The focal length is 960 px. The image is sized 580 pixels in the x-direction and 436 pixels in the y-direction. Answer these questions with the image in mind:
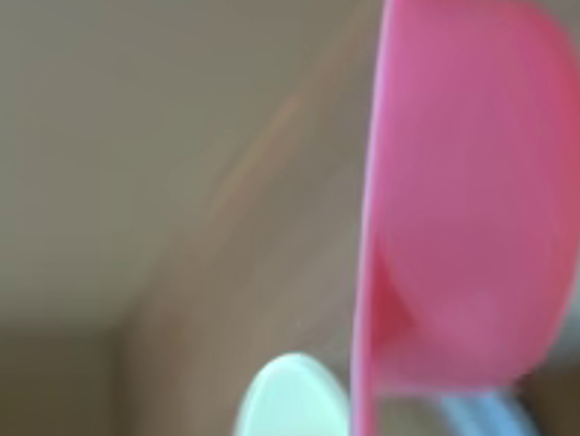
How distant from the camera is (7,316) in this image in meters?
1.112

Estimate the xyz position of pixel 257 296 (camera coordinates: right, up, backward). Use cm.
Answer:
(-2.4, -6.5, -78.7)

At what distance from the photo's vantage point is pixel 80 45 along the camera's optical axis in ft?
2.155

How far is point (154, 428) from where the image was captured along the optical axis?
3.484 feet

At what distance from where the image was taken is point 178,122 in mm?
761

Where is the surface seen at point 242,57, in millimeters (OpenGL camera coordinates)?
(-31, 111, -689)

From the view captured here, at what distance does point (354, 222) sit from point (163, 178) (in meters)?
0.274

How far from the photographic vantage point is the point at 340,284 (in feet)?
2.119

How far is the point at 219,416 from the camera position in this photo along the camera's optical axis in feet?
2.833

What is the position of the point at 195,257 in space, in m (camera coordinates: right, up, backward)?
(-0.088, -0.040, -0.940)

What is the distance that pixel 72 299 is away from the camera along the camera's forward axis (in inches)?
42.86

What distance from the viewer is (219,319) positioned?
87.1cm

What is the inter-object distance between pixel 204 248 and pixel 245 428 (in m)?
0.417

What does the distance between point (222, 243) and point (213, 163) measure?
2.97 inches

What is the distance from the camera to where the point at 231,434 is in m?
0.829

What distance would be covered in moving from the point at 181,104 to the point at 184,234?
0.821ft
